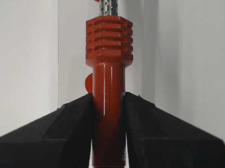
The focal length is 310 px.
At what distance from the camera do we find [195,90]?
226mm

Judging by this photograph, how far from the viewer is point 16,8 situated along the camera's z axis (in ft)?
0.690

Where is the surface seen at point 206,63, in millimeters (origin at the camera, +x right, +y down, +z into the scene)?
(67, -14, 226)

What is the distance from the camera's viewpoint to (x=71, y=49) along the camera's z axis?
201 millimetres

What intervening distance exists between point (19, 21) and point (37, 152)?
15.4 centimetres

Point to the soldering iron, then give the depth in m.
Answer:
(108,43), 0.150 m

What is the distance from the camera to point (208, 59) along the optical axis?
0.740 feet

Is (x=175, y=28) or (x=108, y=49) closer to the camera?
(x=108, y=49)

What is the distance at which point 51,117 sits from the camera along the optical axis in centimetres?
10.8

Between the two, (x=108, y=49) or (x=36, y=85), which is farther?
(x=36, y=85)

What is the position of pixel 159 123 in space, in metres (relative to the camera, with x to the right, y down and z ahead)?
(0.015, 0.012, 0.098)

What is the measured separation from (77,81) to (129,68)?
0.038 m

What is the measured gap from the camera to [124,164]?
0.483 feet

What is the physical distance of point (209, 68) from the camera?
226 millimetres

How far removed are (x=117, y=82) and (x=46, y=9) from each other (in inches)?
3.59

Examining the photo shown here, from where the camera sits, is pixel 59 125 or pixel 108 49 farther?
pixel 108 49

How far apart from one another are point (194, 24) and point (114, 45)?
0.095 meters

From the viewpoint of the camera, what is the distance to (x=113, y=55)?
0.149m
